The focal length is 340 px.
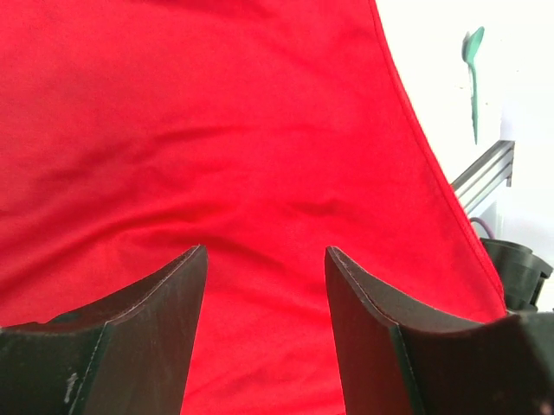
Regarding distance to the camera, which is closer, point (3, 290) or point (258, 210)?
point (3, 290)

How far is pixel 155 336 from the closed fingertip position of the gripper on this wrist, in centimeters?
6.8

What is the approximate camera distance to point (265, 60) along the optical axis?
251mm

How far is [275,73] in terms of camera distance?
10.20 inches

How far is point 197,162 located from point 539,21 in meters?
0.557

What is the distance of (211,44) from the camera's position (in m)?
0.222

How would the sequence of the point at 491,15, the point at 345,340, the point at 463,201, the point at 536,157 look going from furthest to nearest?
the point at 536,157, the point at 463,201, the point at 491,15, the point at 345,340

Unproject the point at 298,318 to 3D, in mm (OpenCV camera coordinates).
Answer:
(17, 97, 306)

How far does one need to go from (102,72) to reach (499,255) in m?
0.418

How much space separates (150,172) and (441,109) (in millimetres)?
381

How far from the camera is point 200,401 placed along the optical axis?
0.275 meters

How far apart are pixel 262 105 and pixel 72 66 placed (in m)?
0.126

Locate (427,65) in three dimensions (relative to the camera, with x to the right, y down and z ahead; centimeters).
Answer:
(17.2, -17.1, 39.1)

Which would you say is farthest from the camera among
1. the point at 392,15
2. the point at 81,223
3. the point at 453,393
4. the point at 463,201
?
the point at 463,201

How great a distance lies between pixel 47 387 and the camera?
0.053 metres

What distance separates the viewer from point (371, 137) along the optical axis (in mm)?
313

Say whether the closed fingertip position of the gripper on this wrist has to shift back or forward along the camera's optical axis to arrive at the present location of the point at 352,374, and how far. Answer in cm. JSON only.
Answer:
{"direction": "back", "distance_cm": 5.4}

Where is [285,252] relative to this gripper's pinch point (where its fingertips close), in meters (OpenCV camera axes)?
(0.011, 0.017, 0.143)

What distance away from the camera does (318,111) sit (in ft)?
0.956

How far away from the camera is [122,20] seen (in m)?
0.187

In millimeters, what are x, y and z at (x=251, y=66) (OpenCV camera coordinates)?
(-20, -105, 244)

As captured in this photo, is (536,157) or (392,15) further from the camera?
(536,157)

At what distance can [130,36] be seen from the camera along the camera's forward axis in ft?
0.626

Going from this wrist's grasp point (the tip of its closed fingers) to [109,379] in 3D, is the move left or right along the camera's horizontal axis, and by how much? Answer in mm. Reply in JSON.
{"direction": "left", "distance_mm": 27}

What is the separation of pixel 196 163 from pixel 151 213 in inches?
1.77

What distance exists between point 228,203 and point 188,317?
14.5cm

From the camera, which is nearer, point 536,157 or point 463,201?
point 463,201
